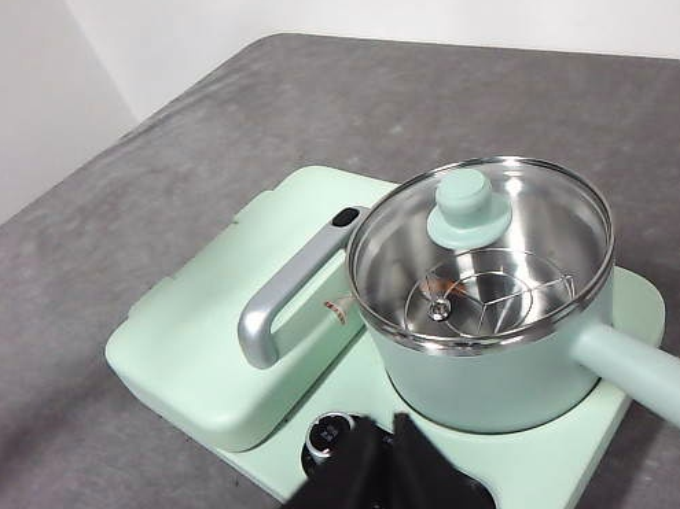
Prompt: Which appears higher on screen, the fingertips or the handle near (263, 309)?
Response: The handle near (263, 309)

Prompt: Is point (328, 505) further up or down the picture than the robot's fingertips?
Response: Down

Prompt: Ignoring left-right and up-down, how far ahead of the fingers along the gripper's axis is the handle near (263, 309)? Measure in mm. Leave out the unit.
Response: 271

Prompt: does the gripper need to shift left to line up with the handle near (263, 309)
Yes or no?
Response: Yes

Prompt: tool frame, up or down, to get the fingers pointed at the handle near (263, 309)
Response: down

